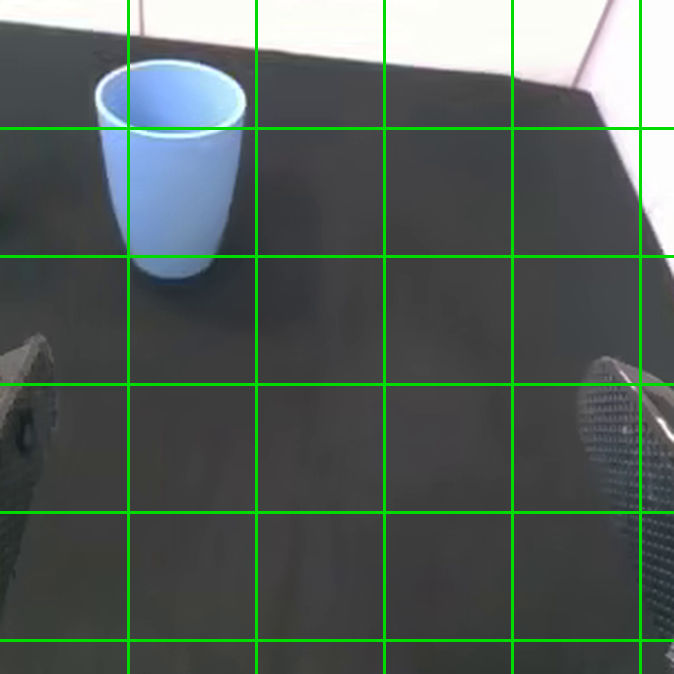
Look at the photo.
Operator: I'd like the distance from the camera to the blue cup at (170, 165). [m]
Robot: 0.36 m
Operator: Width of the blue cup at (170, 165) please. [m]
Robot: 0.07 m
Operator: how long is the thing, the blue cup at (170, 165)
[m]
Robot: 0.12 m
